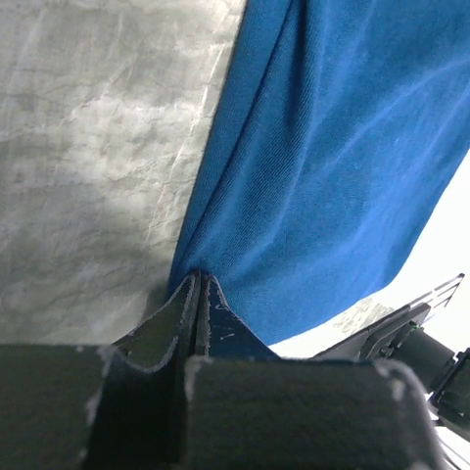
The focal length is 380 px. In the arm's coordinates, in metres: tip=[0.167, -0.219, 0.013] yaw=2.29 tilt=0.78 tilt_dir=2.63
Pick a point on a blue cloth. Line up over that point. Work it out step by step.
Blue cloth: at (354, 107)
Spot straight below the gripper: (193, 275)
Gap right in the picture ~ 0.072 m
Gap up in the picture ~ 0.055 m
Picture right, in the arm's axes = (cos(yaw), sin(yaw)) = (cos(2.29), sin(2.29)) = (-0.659, 0.752)
Picture up, in the arm's axes = (-sin(yaw), cos(yaw)) = (-0.752, -0.659)
Move = gap right * picture right + gap up * picture up = 0.072 * (-0.659, 0.752) + 0.055 * (-0.752, -0.659) = (-0.089, 0.018) m
New position = tip + move = (0.167, -0.219) + (-0.089, 0.018) = (0.078, -0.201) m
Distance to move = sqrt((-0.089)**2 + 0.018**2) = 0.091 m
Already lined up (within 0.02 m)? 0.091 >= 0.02, so no
